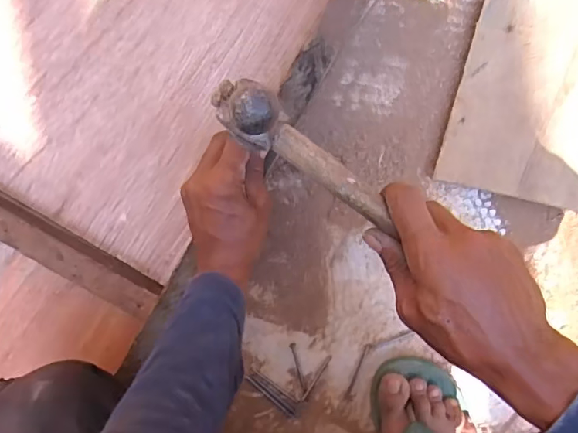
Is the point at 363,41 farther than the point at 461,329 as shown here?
Yes

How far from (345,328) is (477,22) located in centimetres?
36.1

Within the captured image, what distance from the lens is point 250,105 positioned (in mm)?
273

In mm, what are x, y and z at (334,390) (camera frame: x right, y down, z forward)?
(51, 197, 567)

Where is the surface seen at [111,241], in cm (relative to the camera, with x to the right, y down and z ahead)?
(-19.0, 2.7, 54.0)

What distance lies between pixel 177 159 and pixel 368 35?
24.7 centimetres

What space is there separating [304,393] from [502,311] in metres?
0.327

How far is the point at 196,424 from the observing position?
1.039ft

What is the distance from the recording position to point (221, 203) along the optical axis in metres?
0.391

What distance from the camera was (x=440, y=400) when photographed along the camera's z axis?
1.787 feet

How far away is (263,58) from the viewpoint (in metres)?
0.525

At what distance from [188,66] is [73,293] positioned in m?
0.273

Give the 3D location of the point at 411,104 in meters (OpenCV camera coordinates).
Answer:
(0.133, -0.122, 0.547)

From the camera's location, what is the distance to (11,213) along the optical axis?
0.499 m

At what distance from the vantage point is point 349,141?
0.541 metres

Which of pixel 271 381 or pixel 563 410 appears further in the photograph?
pixel 271 381

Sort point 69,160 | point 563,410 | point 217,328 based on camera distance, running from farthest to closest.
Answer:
point 69,160 > point 217,328 > point 563,410

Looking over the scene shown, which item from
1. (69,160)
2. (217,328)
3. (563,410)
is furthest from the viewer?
(69,160)

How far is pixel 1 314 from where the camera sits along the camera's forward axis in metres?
0.544

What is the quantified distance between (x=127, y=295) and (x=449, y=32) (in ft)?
1.437

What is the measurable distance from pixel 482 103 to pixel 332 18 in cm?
17.8

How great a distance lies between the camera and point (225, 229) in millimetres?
395

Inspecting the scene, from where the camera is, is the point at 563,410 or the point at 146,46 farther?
the point at 146,46
